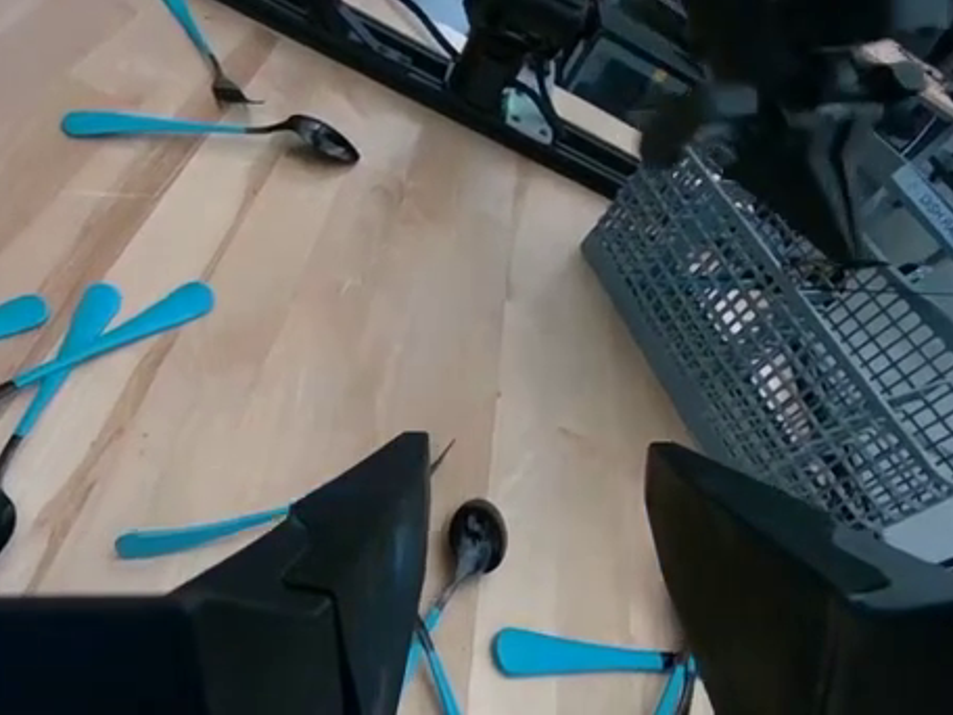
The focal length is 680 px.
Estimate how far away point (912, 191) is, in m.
0.451
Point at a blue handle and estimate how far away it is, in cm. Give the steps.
Pixel: (187, 304)
Edge pixels: (20, 375), (212, 292)
Apparent span = √((212 − 20)² + (375 − 292)²) = 209 px
True span ≈ 10.4 cm
Depth = focal length × true span ÷ apparent span = 680 × 10.4 ÷ 209 = 33.8 cm
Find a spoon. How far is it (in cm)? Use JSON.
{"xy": [331, 147], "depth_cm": 50.0}
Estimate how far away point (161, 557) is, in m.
0.287
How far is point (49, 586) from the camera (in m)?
0.262
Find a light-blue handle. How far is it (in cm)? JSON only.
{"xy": [19, 316], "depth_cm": 32.1}
